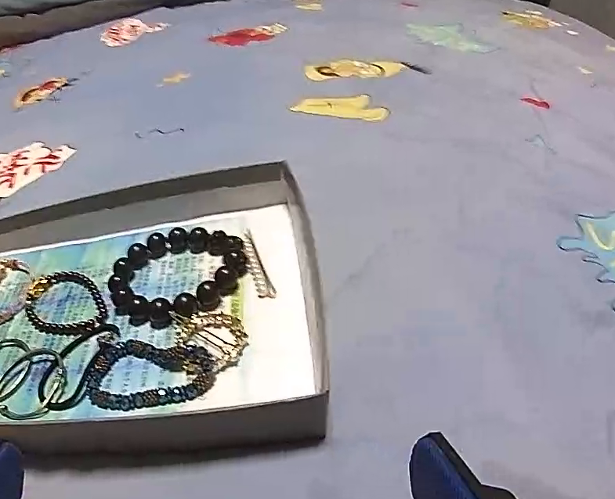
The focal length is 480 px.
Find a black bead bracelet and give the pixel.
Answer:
(179, 274)

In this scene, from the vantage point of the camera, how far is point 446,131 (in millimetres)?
429

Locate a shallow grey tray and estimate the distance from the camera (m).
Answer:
(93, 435), 0.181 m

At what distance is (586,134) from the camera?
42.7cm

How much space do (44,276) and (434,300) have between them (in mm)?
263

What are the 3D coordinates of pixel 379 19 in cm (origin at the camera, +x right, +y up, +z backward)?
(14.4, 41.1, -79.2)

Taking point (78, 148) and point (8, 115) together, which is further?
point (8, 115)

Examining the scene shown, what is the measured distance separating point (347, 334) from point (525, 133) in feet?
1.009

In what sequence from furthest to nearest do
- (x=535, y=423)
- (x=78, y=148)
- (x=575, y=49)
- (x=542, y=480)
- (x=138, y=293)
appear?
(x=575, y=49)
(x=78, y=148)
(x=138, y=293)
(x=535, y=423)
(x=542, y=480)

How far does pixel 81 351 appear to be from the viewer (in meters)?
0.251

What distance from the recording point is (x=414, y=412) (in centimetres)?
20.5

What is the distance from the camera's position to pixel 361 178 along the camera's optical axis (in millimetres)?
368

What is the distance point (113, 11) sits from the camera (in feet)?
3.325

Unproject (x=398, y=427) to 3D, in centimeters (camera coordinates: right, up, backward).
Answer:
(4.2, -7.6, -20.0)

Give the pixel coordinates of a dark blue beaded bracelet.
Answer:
[152,380]

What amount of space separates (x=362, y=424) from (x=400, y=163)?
9.41 inches

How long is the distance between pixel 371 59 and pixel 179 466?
22.30 inches

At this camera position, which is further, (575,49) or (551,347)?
(575,49)

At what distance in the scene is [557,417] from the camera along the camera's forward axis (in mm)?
200

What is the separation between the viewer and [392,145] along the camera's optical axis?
0.410 meters
